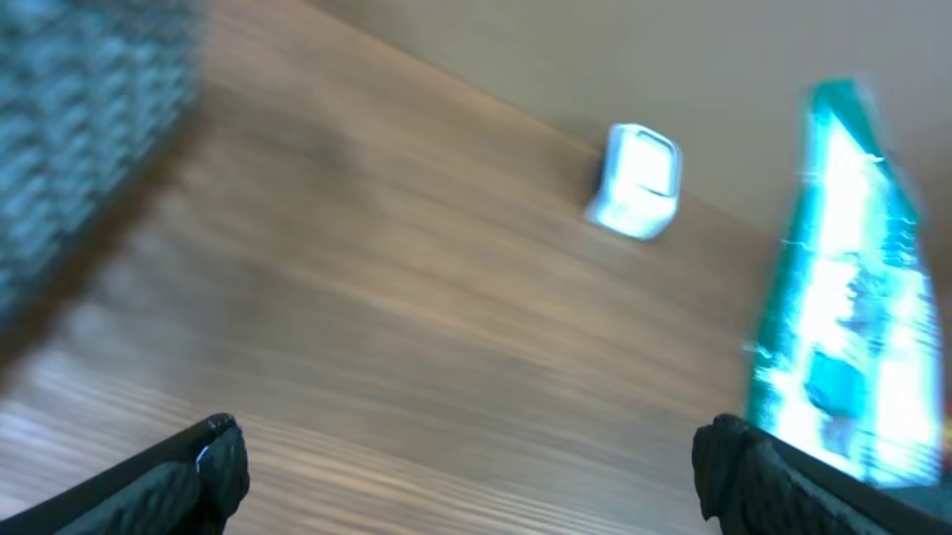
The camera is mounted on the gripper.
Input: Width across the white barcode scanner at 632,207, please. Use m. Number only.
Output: 0.107
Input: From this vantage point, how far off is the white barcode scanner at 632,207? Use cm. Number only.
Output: 61.0
